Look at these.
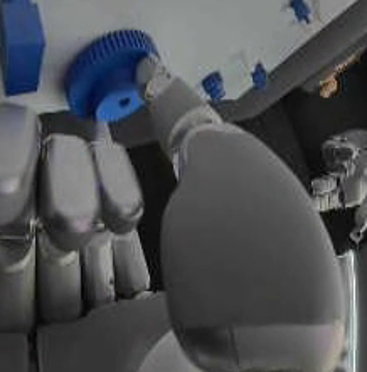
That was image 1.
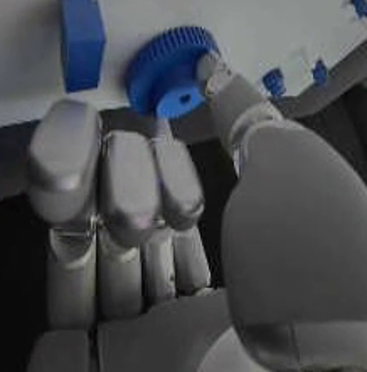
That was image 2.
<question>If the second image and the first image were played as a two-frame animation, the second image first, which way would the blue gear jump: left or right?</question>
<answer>left</answer>
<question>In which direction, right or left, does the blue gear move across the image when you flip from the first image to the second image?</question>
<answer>right</answer>
